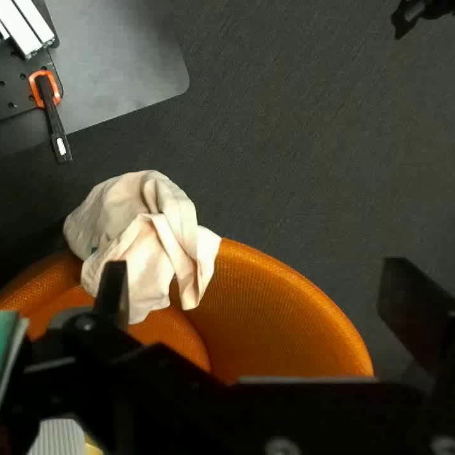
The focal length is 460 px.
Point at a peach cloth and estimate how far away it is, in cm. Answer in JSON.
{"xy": [133, 225], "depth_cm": 53.9}
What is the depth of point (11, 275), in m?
1.346
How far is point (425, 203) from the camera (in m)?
1.590
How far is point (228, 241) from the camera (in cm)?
61.6
